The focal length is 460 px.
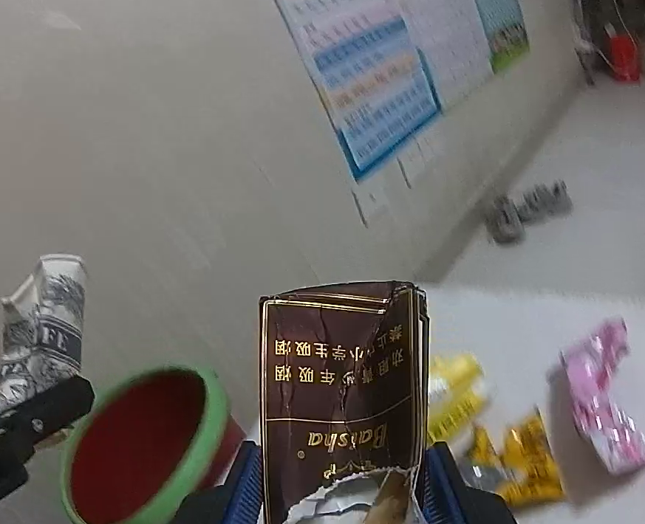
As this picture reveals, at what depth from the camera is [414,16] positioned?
1.03 meters

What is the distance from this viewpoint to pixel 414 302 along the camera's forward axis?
0.13m

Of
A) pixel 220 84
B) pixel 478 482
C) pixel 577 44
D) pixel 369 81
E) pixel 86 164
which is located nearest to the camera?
pixel 478 482

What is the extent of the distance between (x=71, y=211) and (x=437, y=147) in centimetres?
90.3

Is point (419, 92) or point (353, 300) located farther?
point (419, 92)

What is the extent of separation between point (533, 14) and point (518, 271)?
4.029ft

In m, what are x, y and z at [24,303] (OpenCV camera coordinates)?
(-0.146, 0.014, 0.187)

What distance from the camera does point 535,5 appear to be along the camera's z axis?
5.168ft

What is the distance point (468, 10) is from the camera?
121.0cm

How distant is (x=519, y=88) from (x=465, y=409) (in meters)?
1.51

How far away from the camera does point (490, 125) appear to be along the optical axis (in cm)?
135.8

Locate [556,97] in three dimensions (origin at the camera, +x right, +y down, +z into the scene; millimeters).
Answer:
(1037, -799, 1784)

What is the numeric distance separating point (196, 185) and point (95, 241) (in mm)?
188

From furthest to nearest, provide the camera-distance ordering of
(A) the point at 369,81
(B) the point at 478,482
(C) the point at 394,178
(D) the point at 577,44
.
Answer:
(D) the point at 577,44, (C) the point at 394,178, (A) the point at 369,81, (B) the point at 478,482

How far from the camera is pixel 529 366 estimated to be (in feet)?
1.21

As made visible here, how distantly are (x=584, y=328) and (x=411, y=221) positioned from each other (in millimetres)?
763

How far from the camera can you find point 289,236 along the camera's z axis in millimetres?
858

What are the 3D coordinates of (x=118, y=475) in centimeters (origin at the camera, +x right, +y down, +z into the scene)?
(-28.7, 28.1, 53.0)

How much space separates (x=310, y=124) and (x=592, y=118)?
1560mm

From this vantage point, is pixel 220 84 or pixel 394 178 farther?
pixel 394 178

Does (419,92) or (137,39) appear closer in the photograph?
(137,39)

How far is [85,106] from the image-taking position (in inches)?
22.11

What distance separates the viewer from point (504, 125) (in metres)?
1.43
